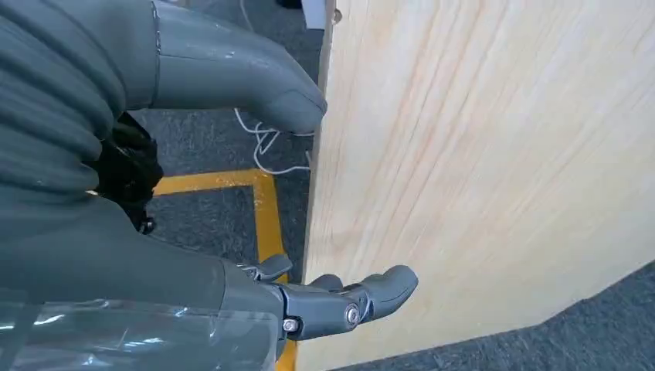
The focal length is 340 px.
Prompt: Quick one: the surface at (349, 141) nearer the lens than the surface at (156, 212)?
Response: Yes

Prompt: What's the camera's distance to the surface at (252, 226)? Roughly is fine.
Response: 0.89 meters

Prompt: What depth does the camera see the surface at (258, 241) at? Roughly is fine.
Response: 0.87 meters

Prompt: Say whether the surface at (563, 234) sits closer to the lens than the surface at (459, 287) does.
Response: Yes

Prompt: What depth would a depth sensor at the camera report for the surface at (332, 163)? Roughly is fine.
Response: 0.22 meters

